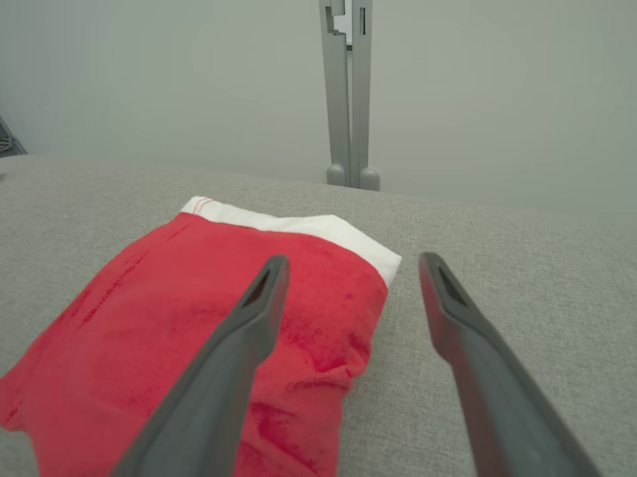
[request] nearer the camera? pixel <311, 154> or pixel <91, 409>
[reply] pixel <91, 409>
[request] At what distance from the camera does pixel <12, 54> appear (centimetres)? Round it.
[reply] 76 centimetres
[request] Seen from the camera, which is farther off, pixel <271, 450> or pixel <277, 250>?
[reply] pixel <277, 250>
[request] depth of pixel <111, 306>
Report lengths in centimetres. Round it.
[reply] 17 centimetres
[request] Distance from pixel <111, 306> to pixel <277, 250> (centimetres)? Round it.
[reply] 9 centimetres
